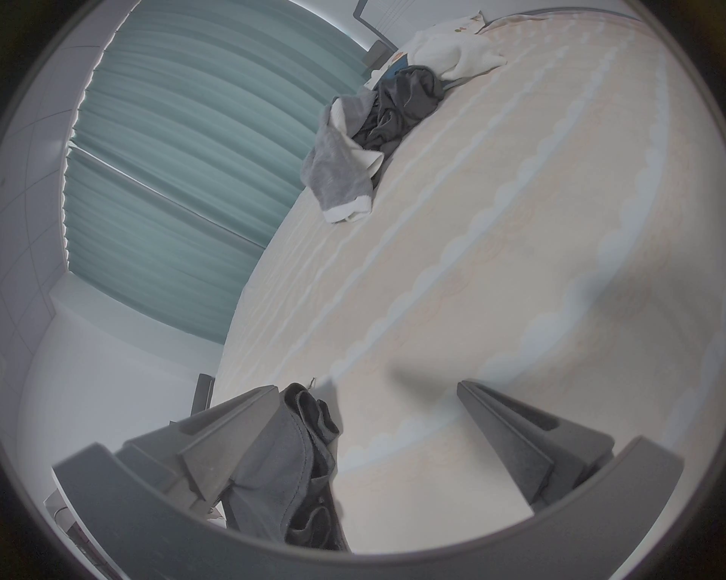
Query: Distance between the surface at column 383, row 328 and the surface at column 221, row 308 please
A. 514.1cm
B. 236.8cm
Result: B
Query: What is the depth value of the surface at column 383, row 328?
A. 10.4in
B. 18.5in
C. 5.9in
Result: C
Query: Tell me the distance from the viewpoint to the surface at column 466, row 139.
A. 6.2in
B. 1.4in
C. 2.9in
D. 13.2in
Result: A
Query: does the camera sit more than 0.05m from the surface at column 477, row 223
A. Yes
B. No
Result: A
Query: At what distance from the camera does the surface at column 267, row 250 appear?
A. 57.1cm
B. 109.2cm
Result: B
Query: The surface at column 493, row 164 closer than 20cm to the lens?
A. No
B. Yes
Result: B
